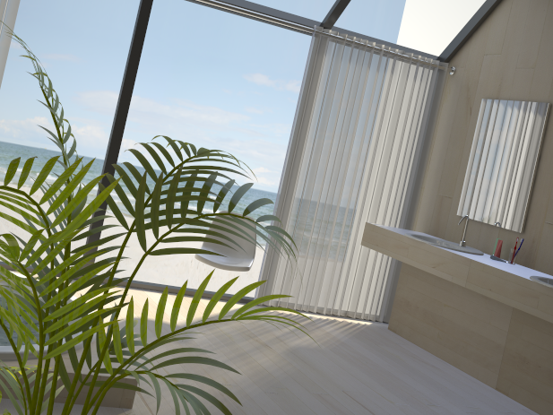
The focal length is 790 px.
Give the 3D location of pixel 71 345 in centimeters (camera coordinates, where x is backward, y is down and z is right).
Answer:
(-158, 27, -41)

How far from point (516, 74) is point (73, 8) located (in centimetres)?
1118

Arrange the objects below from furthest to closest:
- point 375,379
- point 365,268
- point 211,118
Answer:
1. point 211,118
2. point 365,268
3. point 375,379

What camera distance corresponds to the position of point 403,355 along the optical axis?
5.55 metres

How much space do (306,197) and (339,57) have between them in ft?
3.48

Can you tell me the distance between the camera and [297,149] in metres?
5.85

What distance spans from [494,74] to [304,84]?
1.38 meters

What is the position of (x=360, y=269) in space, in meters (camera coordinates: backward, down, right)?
(-6.23, 0.46, 0.64)

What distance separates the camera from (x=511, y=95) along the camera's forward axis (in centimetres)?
566

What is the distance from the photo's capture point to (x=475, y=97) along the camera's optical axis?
599cm

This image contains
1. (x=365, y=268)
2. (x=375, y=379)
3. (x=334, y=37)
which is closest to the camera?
(x=375, y=379)

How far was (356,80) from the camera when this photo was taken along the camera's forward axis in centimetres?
592

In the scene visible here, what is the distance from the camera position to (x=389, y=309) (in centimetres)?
638

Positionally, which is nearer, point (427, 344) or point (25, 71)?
point (427, 344)

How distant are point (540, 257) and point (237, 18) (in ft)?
38.0

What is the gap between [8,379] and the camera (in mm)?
1703

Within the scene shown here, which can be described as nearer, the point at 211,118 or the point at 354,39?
the point at 354,39

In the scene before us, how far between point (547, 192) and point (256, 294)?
2091 mm

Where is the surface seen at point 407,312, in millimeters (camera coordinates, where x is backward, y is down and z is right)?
(-6119, 767, 963)

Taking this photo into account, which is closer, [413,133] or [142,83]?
[413,133]

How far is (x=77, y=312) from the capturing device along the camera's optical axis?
1534 mm

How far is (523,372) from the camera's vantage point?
16.6 feet

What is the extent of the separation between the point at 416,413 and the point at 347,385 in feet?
1.29
